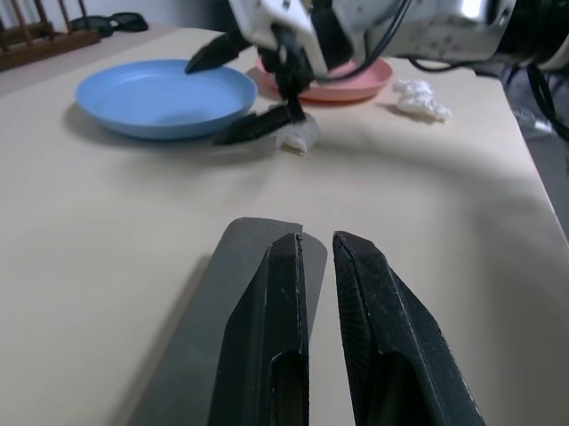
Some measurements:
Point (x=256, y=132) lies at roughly 30.1 cm from the camera.
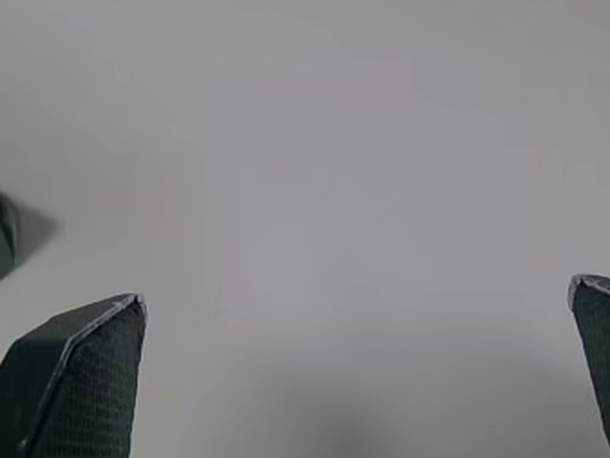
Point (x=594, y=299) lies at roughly 9.4 cm from the camera.
